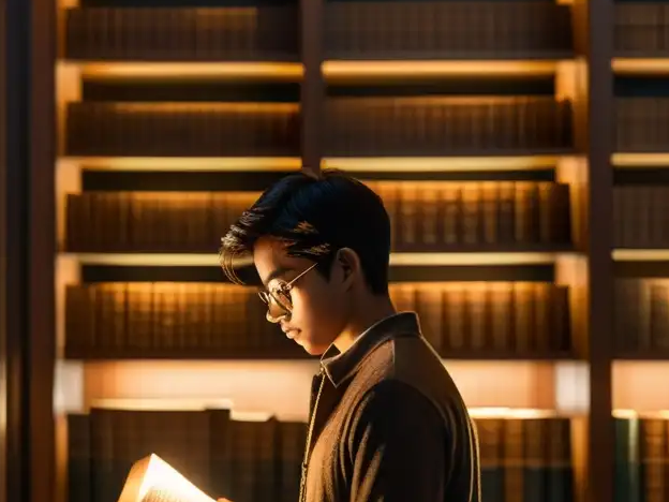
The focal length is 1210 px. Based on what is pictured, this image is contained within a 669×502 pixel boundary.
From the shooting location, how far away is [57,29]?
134 inches

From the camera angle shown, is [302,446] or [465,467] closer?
[465,467]

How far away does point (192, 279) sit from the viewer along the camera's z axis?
12.3 ft

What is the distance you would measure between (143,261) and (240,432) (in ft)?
2.06

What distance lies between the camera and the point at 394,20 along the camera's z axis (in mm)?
3453

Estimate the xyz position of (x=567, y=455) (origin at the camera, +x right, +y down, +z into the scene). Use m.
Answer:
(0.65, 0.57, 3.39)

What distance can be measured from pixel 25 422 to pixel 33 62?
1.06m

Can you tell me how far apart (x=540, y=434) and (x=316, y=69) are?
1.19m

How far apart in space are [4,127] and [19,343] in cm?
64

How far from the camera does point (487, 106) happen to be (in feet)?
11.3

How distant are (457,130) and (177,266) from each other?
968 mm

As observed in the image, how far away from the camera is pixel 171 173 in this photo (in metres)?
3.81

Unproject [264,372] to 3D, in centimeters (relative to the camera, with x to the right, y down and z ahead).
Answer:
(-22, 38, 376)

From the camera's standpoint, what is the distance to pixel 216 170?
3.75 metres

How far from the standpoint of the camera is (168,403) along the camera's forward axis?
3598 mm

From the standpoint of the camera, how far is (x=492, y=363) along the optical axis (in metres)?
3.75

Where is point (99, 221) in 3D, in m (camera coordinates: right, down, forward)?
(-0.67, -0.08, 3.44)

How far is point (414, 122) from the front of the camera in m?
3.44

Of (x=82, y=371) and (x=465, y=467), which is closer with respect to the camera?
(x=465, y=467)

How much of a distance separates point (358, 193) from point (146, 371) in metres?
2.29
